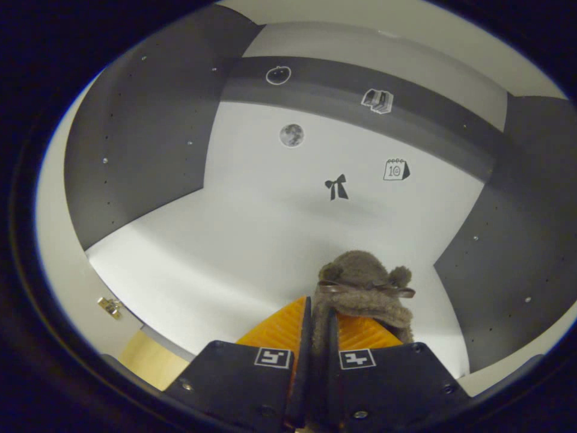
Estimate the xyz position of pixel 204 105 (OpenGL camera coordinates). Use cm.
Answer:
(-15.3, 20.9, -25.0)

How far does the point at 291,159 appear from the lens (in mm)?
292

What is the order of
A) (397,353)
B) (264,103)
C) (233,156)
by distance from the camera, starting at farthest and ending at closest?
(233,156)
(264,103)
(397,353)

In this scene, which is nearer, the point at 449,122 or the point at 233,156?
the point at 449,122

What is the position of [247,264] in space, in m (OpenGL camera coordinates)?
(-0.052, -0.066, -0.225)

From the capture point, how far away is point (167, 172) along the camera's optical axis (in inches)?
10.14

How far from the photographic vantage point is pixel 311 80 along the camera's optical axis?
0.730ft

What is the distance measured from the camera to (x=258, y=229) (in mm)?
305

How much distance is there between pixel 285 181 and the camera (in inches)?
12.32

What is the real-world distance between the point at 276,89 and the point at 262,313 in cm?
34.4

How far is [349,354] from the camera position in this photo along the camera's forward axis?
59 mm

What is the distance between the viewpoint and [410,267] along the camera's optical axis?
0.291 meters

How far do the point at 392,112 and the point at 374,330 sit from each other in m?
0.291

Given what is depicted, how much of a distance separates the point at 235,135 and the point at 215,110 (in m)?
0.075

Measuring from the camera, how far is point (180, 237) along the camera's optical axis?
0.789 feet

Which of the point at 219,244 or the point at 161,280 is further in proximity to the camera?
the point at 219,244

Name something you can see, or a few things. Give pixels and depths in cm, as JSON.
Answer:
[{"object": "white shelf", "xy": [218, 258], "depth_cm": 22.3}]

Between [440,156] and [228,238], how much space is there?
1.122 feet
